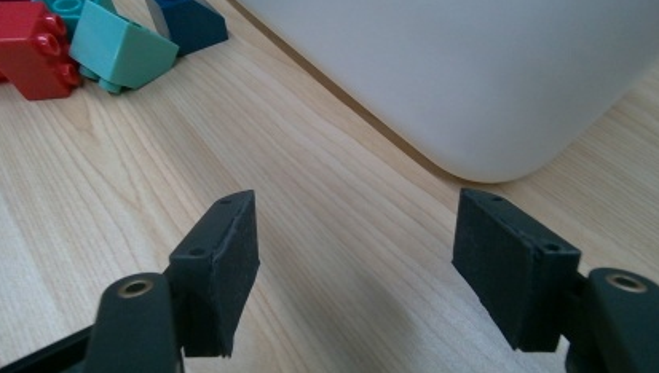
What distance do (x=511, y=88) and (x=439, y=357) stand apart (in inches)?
3.64

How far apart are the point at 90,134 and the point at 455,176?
0.169 m

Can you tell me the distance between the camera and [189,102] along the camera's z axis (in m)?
0.174

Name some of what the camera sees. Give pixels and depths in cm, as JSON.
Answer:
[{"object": "red brick", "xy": [29, 50], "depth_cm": 14.9}]

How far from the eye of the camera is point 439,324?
0.399 ft

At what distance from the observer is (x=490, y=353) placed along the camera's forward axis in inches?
4.61

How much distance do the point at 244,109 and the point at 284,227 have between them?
0.070 meters

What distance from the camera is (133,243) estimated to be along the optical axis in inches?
5.16

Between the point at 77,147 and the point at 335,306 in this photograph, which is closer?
the point at 335,306

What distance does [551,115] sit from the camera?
0.397 feet

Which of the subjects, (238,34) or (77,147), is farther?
(238,34)

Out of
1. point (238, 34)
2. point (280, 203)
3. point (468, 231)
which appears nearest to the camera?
point (468, 231)

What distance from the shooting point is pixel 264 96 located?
0.180 m

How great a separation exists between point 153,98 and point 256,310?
0.121 m

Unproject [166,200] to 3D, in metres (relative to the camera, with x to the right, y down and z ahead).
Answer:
(-0.067, 0.006, 0.142)

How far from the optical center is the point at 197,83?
0.599 ft

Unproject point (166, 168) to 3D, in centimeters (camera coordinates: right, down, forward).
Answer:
(-7.1, -0.8, 15.1)

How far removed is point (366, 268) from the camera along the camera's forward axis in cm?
13.1
